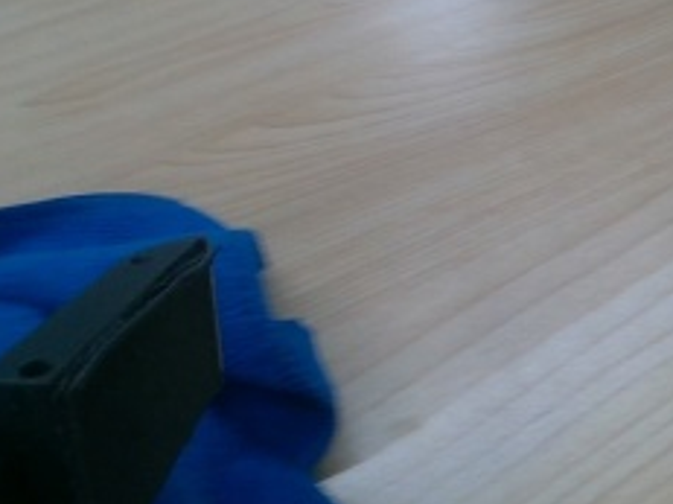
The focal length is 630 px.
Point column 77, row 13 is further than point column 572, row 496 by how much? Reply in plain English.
12 cm.
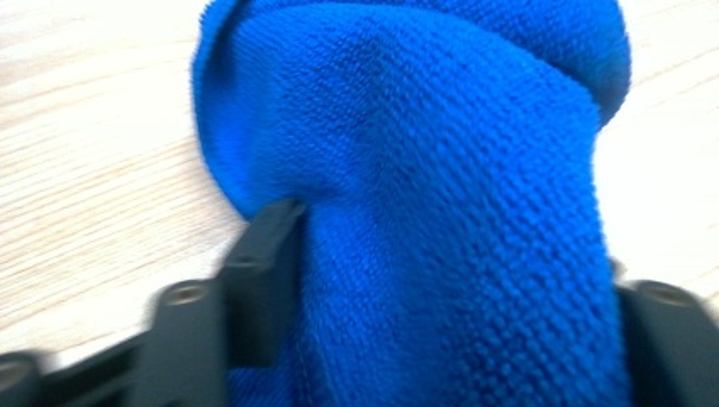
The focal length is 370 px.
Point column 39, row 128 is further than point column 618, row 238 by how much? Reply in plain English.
2 cm.
